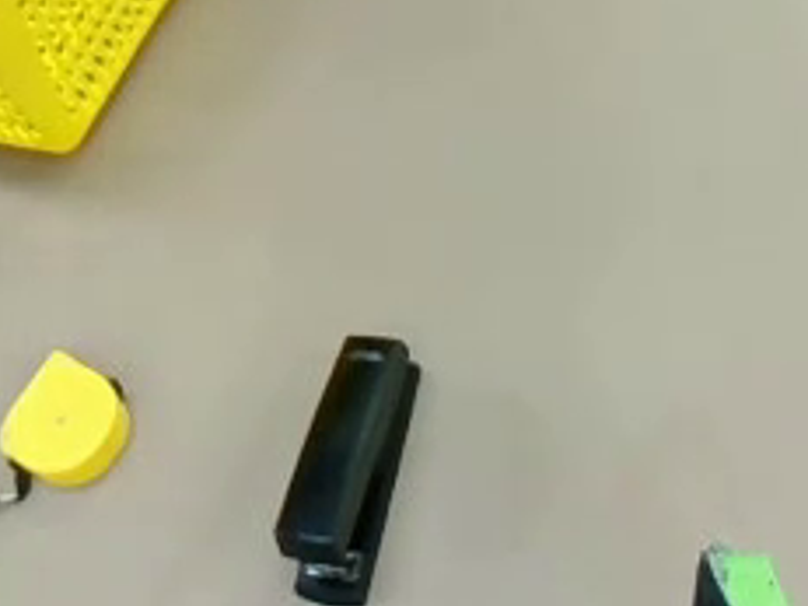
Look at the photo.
How wide should I open the fingers to get around the black stapler located at (351, 453)? -> ~3.9 centimetres
wondering how long the black stapler located at (351, 453) is -> ~12.1 centimetres
Give me the range from the camera to the black stapler located at (351, 453). -> ~53.4 centimetres
